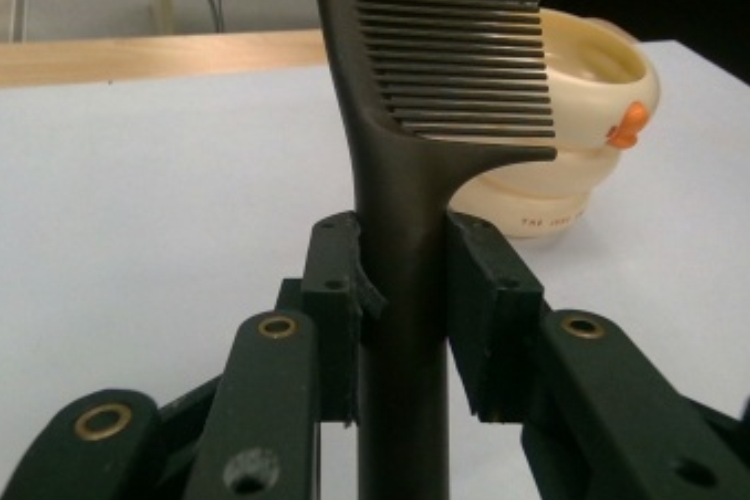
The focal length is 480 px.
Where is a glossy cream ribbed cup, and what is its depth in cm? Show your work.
Location: (529, 198)
Endpoints: (516, 235), (612, 30)
Apparent size = √((612 - 516)² + (235 - 30)²) = 226 px
True size ≈ 12.1 cm
Depth = focal length · true size / apparent size = 480 · 12.1 / 226 = 25.7 cm
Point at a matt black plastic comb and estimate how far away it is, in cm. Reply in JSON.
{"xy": [434, 51], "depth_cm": 9.3}
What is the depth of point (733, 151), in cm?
39.7
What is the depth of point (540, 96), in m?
0.102
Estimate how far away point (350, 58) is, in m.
0.090
